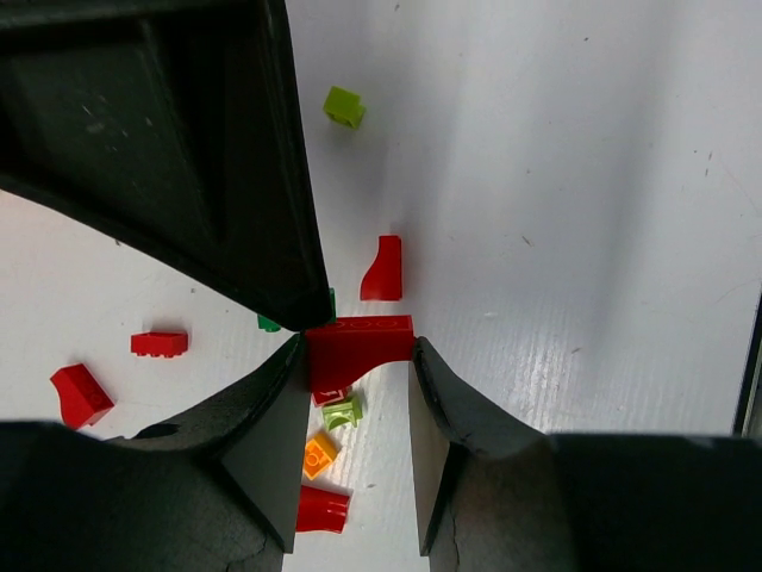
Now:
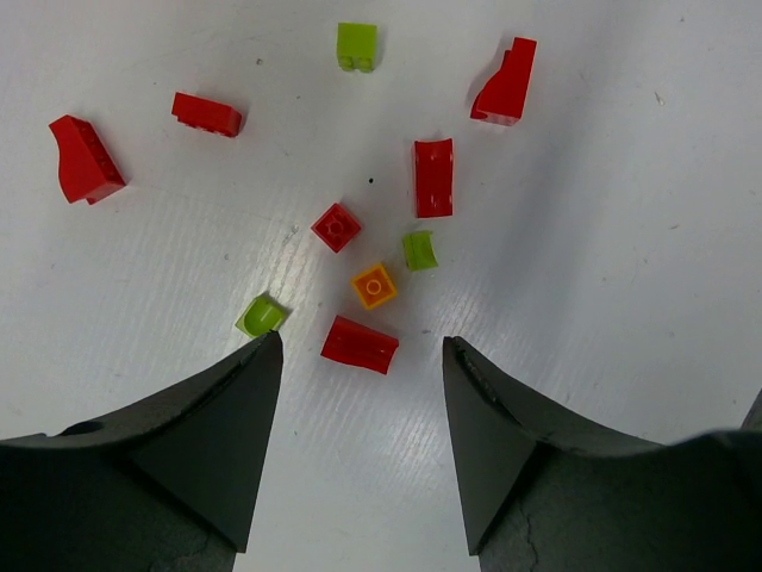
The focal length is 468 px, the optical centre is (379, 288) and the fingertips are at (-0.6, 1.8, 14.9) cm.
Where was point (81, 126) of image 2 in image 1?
[73, 372]
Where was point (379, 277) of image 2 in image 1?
[314, 450]
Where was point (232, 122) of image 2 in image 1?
[180, 343]
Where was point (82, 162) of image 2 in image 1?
[79, 399]
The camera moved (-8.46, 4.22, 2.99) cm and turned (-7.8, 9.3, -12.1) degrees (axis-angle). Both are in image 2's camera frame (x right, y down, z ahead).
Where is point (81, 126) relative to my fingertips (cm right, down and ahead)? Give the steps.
Same point in image 1: (73, 372)
Lens distortion: small
With the camera's turn undone = (73, 372) rotated by (7.8, -9.3, 12.1) degrees = (-52, 232)
Parallax in x = -52 - 81 = -133 px
Pixels from centre = -52 - 379 = -431 px
Depth = (focal length * move right - pixels from centre * move ahead) / parallax = (468 * (-8.46) - (-431) * 2.99) / (-133) = (-3959.28 - (-1288.69)) / (-133) = -2670.59 / (-133) = 20.1 cm
Right of the camera: about -13.0 cm
Down from the camera: about -7.1 cm
Offset = (right, down, depth) - fingertips = (-13.0, -7.1, 20.1) - (-0.6, 1.8, 14.9) = (-12.4, -8.9, 5.2) cm
Between the fingers? no
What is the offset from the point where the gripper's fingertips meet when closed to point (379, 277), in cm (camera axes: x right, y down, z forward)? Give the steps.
Same point in image 1: (314, 450)
Lens distortion: small
With the camera's turn undone = (314, 450) rotated by (7.8, -9.3, 12.1) degrees = (212, 362)
Parallax in x = 212 - 379 = -167 px
Pixels from centre = 212 - 379 = -167 px
Depth = (focal length * move right - pixels from centre * move ahead) / parallax = (468 * (-8.46) - (-167) * 2.99) / (-167) = (-3959.28 - (-499.33)) / (-167) = -3459.95 / (-167) = 20.7 cm
Right of the camera = (x - centre x) * depth / focal length = (379 - 379) * 20.7 / 468 = 0.0 cm
Down from the camera = (y - centre y) * depth / focal length = (277 - 288) * 20.7 / 468 = -0.5 cm
Offset = (right, down, depth) - fingertips = (0.0, -0.5, 20.7) - (-0.6, 1.8, 14.9) = (0.6, -2.3, 5.8) cm
Between the fingers? no
